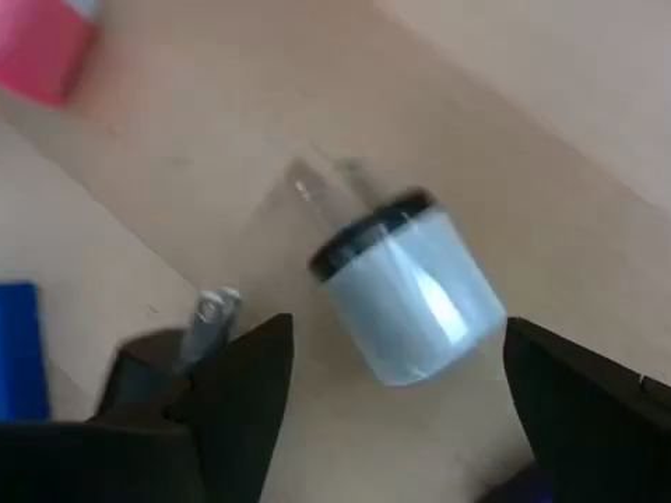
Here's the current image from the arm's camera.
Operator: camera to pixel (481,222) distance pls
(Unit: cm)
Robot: ~12.3 centimeters.
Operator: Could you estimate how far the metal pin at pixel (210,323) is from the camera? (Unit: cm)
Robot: ~10.6 centimeters.
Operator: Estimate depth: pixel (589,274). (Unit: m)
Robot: ~0.117 meters.
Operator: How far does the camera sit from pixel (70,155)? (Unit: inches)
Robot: ~5.8 inches.
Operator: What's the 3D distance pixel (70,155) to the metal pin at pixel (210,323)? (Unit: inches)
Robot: ~3.3 inches.
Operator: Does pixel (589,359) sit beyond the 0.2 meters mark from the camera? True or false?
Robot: False.
